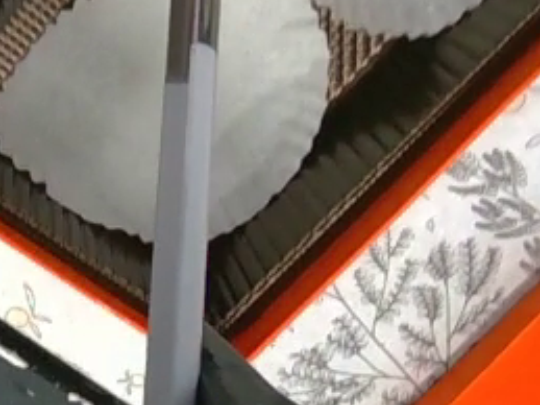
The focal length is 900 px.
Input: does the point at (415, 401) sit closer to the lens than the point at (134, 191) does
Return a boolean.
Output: false
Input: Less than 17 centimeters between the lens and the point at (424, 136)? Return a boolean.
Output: false
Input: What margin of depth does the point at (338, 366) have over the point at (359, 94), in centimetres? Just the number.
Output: 7.0
